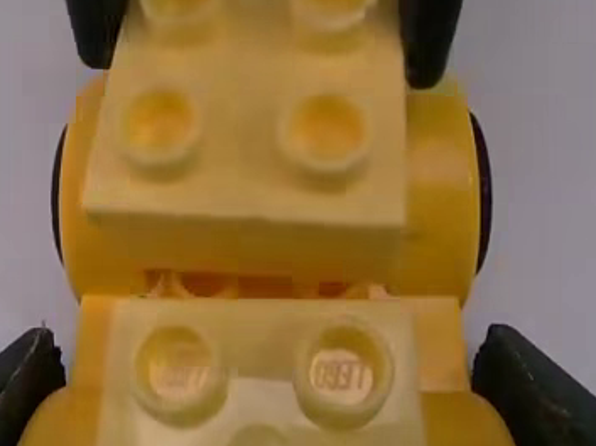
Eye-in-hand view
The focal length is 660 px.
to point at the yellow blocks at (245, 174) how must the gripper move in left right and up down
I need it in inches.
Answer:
left 0.0 inches, up 1.6 inches
